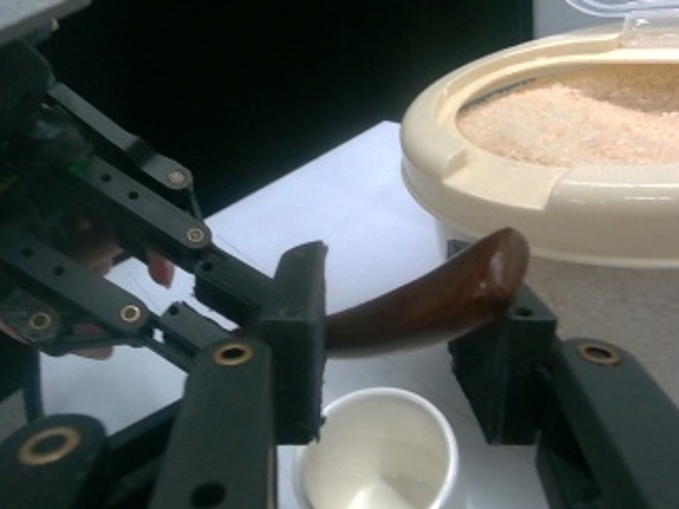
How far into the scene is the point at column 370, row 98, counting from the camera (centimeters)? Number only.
127.7

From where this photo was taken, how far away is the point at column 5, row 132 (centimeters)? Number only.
14.1

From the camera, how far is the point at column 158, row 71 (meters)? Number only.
0.996

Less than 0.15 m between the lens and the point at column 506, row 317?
Yes.

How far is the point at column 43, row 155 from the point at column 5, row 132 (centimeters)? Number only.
1.3

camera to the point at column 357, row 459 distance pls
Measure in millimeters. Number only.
208

